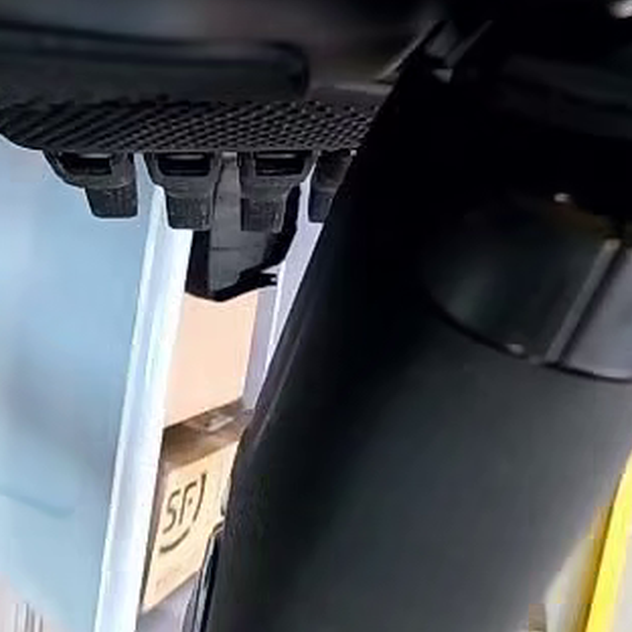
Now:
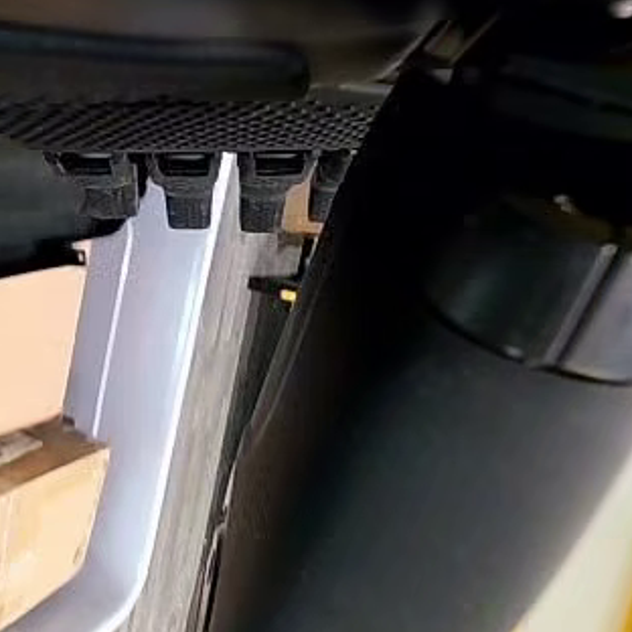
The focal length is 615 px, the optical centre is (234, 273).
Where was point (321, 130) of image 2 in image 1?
on the gripper
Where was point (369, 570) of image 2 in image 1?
on the gripper
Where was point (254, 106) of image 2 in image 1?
on the gripper
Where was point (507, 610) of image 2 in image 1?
on the gripper
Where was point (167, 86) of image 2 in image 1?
on the gripper
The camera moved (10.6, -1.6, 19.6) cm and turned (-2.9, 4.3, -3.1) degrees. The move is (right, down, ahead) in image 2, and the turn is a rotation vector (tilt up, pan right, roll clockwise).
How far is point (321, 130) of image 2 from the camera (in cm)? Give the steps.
In image 1: it moves with the camera, so can't triangulate
Depth by eye ~ 8.9 cm
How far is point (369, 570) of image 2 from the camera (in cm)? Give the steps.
In image 1: it moves with the camera, so can't triangulate
Depth by eye ~ 6.2 cm
